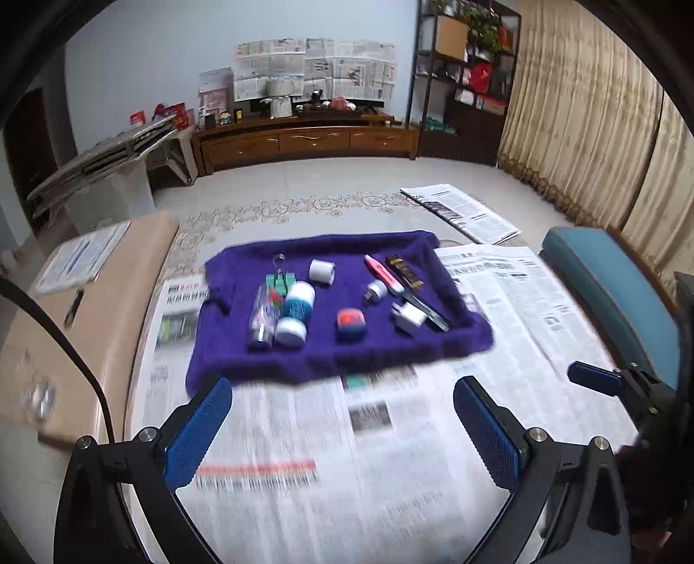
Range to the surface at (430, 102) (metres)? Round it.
In camera coordinates, the surface at (430, 102) has a depth of 1.97 m.
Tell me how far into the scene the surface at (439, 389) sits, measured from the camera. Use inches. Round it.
In camera coordinates, the surface at (439, 389) has a depth of 11 in.
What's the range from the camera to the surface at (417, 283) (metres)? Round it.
Measured from the camera, the surface at (417, 283) is 0.38 m away.
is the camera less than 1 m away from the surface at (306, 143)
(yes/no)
no
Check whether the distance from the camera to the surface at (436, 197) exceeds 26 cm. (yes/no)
yes
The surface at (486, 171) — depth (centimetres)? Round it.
The range from the camera to the surface at (486, 171) is 213 cm.
